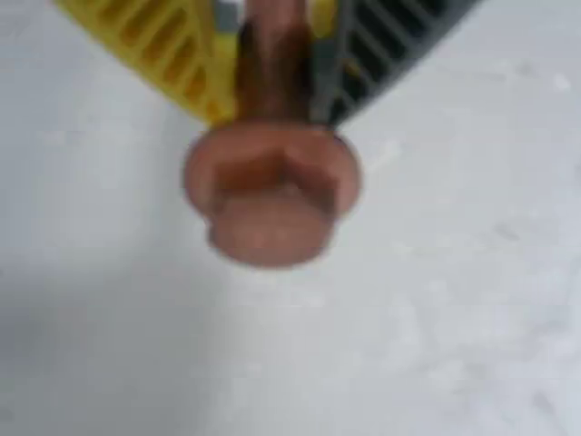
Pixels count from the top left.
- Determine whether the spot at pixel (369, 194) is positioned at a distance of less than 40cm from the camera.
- Yes.
